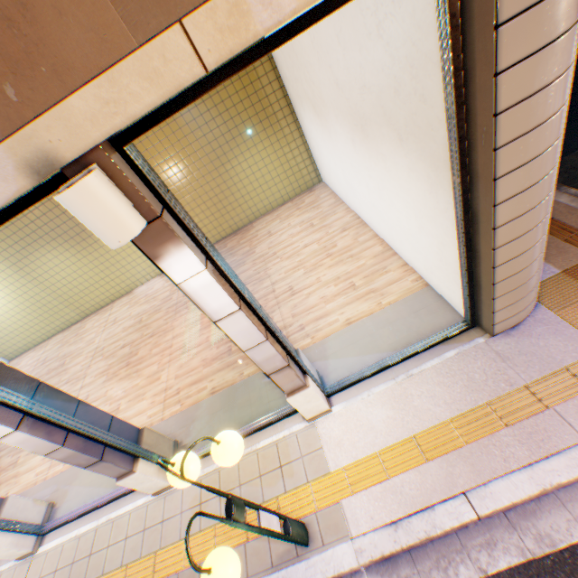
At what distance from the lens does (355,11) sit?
3.09m

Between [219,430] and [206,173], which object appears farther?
[206,173]

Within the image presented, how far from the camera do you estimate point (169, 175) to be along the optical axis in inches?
346

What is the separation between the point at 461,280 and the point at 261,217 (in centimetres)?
762

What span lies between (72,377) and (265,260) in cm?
667

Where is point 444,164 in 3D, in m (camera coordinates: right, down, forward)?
(1.60, -1.28, 2.97)

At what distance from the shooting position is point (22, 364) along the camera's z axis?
10781 millimetres

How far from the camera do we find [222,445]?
95.0 inches

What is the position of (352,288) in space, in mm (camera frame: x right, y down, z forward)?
(1318, -9, 5984)

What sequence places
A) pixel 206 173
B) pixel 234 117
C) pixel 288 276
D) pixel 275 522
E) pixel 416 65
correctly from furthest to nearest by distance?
pixel 206 173
pixel 234 117
pixel 288 276
pixel 275 522
pixel 416 65

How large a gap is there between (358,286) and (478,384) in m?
2.72

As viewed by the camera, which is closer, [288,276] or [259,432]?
[259,432]

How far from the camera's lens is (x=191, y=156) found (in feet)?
28.3

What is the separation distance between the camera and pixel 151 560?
4.12 meters

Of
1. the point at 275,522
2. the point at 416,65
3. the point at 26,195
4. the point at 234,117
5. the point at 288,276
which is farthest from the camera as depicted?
the point at 234,117

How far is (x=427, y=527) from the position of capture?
311 cm

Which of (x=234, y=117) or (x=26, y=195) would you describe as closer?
(x=26, y=195)

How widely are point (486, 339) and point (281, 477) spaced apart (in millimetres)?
3534

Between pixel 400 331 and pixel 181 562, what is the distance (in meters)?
4.57

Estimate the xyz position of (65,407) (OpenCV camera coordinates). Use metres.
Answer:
(-2.93, 1.56, 3.79)

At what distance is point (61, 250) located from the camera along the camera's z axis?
9391 mm

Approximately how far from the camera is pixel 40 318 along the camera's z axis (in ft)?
34.9

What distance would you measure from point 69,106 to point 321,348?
4.62 meters
